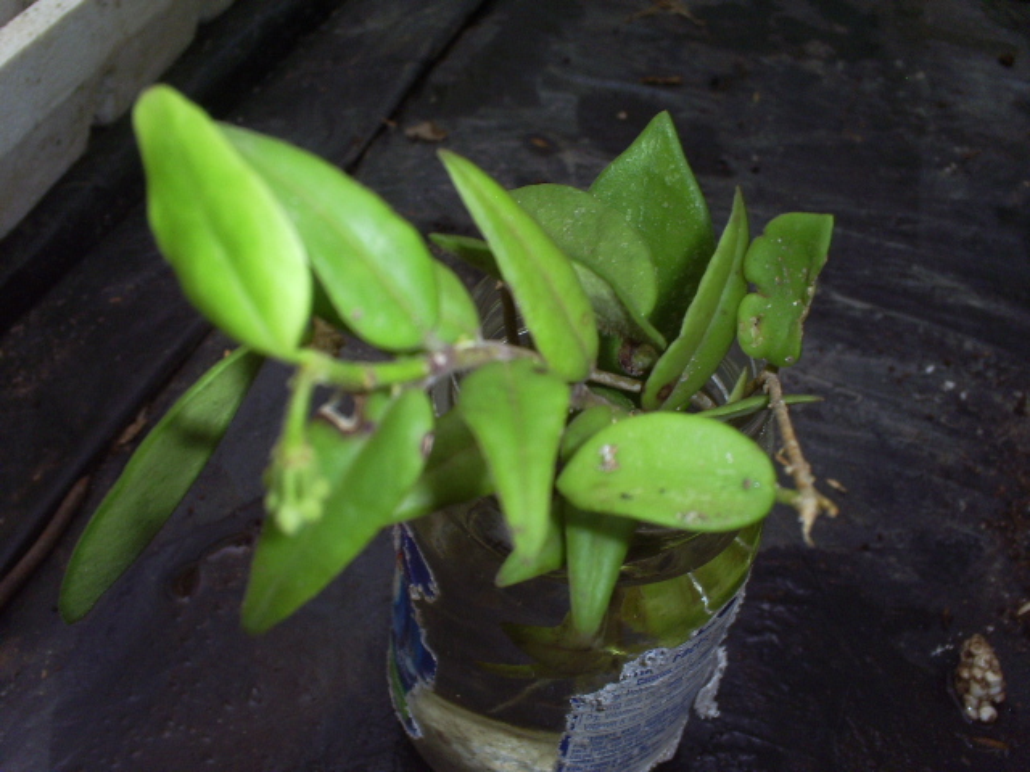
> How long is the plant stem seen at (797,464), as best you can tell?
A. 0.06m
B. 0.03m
B. 0.03m
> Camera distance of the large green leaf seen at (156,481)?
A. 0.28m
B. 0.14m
A. 0.28m
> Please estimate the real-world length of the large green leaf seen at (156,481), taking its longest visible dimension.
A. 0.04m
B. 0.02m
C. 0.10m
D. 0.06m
D. 0.06m
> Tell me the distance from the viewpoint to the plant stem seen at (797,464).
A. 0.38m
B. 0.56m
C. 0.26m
C. 0.26m
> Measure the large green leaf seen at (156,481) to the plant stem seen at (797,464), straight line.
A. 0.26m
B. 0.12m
B. 0.12m
